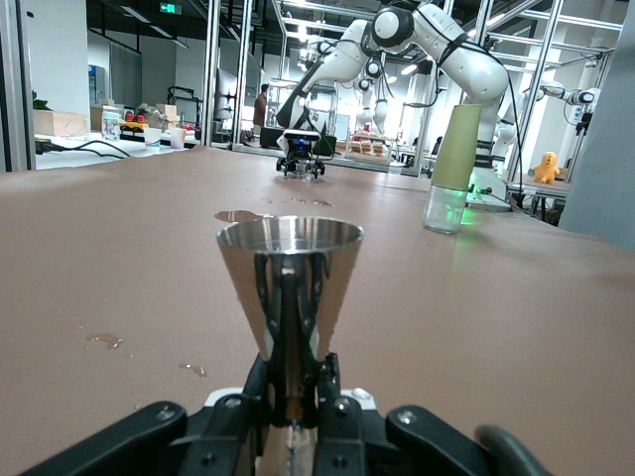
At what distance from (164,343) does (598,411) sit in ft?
0.971

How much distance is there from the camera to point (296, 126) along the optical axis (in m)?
1.250

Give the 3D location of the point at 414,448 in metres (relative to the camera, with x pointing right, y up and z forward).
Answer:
(0.025, -0.054, 0.100)

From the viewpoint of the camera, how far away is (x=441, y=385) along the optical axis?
259 mm

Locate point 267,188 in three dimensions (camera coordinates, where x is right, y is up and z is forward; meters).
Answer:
(-0.130, 0.131, 0.945)

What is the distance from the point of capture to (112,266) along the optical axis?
371 mm

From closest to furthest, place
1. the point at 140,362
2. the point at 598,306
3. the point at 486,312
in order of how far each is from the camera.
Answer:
the point at 140,362 < the point at 486,312 < the point at 598,306

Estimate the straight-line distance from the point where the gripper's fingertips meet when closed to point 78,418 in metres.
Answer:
0.116

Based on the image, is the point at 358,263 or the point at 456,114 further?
the point at 456,114

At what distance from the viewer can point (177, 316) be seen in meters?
0.299

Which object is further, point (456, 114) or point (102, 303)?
point (456, 114)

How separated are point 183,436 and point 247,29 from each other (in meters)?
2.535

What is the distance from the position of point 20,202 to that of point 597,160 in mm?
2067

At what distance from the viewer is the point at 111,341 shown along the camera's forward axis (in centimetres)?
25.5

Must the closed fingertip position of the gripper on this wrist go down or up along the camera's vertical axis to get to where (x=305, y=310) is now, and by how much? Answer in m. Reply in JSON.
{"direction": "up", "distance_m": 0.043}

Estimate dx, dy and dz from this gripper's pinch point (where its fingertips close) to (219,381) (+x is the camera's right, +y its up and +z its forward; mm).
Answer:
(-51, -22, 68)

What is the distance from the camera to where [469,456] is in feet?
0.309

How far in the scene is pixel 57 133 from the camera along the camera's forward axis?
1547 mm

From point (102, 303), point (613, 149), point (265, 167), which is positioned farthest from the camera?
point (613, 149)

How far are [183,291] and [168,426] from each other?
0.254m

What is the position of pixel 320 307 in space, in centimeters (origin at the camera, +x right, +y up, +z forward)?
(0.0, -1.9, 11.2)

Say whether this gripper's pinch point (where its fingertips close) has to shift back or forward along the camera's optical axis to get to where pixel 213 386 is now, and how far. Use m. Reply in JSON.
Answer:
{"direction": "forward", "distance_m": 0.063}

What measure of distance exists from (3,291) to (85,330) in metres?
0.097

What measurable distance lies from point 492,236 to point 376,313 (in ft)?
1.628

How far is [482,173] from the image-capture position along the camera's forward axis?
1164 mm

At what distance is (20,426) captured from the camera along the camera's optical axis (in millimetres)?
181

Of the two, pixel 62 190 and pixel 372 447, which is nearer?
pixel 372 447
